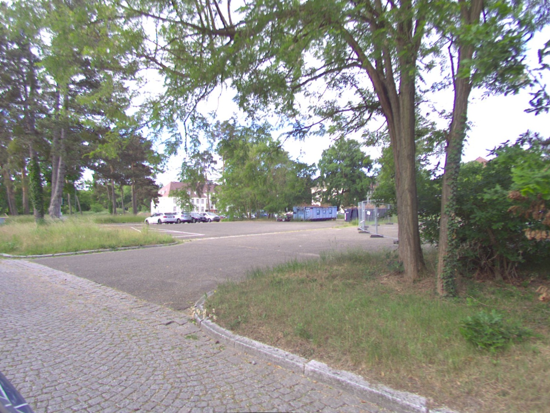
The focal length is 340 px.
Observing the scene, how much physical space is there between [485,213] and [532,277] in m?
1.46

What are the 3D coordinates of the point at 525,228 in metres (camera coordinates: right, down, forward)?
(3.91, 0.34, 5.50)

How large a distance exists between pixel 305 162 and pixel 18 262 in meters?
10.7

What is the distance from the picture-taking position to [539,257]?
6.48 metres

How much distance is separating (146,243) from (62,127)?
55.9ft

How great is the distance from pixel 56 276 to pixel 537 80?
403 inches

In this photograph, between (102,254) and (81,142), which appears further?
(81,142)

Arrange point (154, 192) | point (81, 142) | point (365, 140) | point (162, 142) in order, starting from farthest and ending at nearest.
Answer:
point (154, 192) > point (81, 142) > point (365, 140) > point (162, 142)

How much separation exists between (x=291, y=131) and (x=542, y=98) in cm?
422

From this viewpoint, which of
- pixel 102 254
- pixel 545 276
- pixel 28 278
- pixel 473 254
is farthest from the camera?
pixel 102 254

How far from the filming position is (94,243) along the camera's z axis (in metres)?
14.0

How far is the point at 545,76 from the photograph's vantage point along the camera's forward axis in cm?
278

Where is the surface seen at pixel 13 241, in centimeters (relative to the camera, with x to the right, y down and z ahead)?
(-1080, 140, 1385)

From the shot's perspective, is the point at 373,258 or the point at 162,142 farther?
the point at 373,258

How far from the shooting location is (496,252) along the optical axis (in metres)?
6.62

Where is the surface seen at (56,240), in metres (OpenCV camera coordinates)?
(-9.02, 1.34, 13.88)

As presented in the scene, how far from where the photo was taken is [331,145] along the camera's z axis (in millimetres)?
8635

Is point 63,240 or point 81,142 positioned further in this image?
point 81,142

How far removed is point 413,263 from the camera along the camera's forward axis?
229 inches

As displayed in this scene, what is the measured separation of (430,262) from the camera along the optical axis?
613 cm

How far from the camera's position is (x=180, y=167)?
5.66 meters

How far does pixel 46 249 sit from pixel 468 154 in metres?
14.1

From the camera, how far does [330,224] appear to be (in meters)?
37.5
